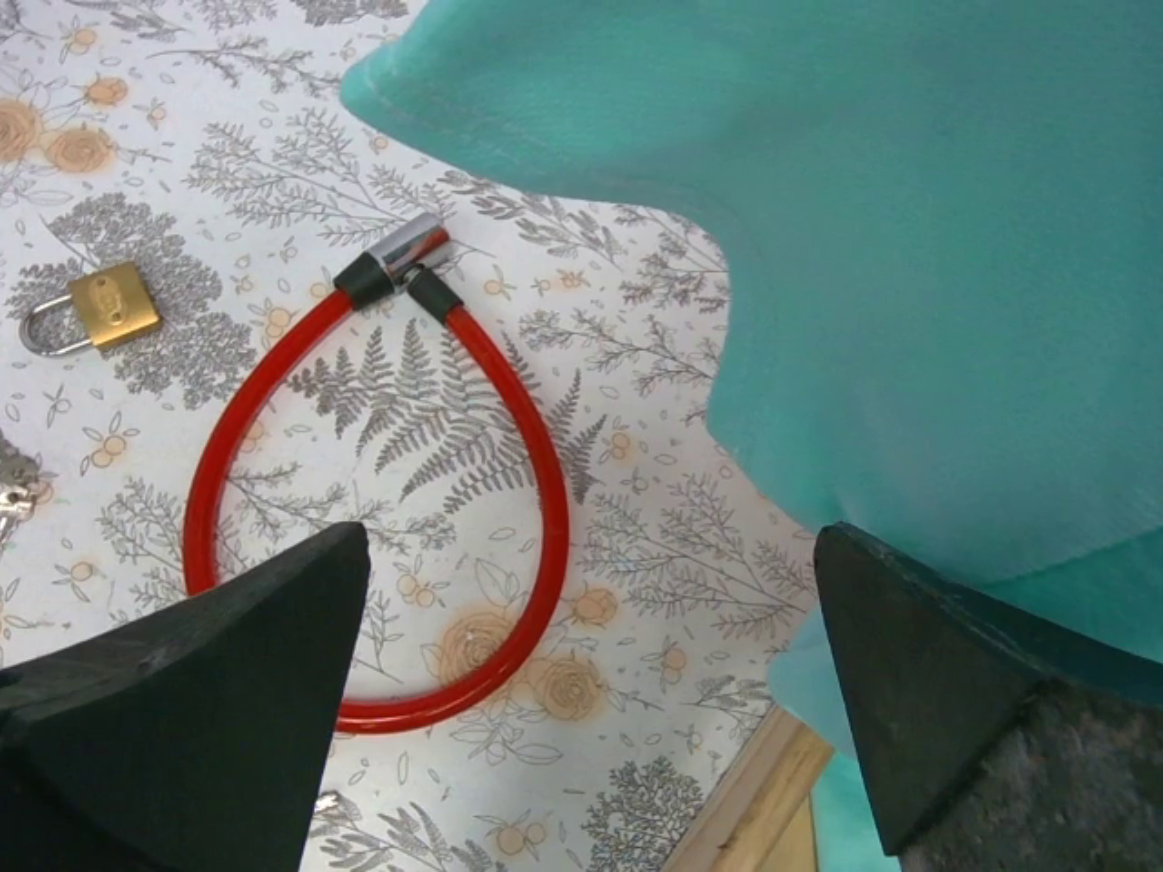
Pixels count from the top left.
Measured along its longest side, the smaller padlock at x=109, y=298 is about 63 mm.
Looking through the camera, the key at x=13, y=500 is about 345 mm away.
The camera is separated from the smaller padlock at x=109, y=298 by 369 mm.
